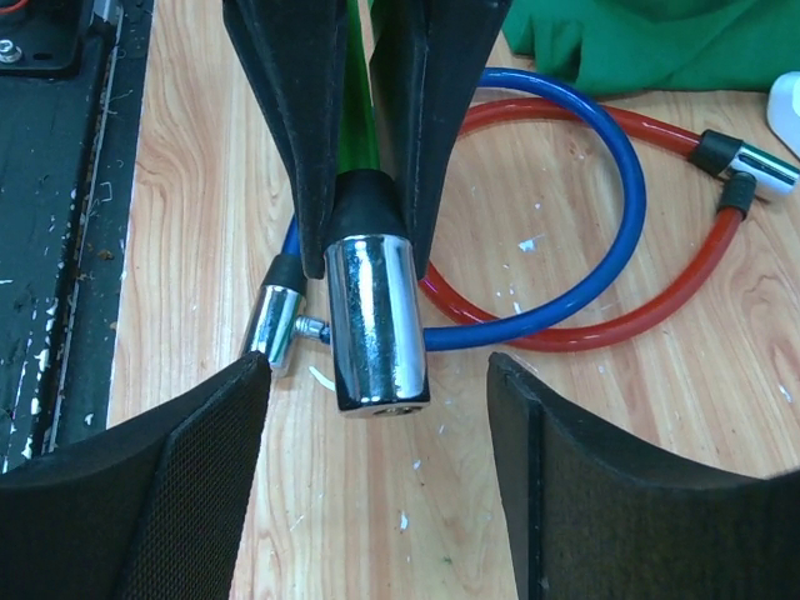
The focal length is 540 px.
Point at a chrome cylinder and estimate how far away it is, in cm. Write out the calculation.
Location: (376, 330)
Edges: (331, 329), (419, 320)
Apparent size = sqrt((419 - 331)**2 + (329 - 320)**2) = 88 px
Physical size ~ 2.0 cm
Distance = focal length * physical size / apparent size = 540 * 2.0 / 88 = 12.3 cm
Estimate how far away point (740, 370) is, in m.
0.293
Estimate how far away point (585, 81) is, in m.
0.344
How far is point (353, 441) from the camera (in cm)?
26.0
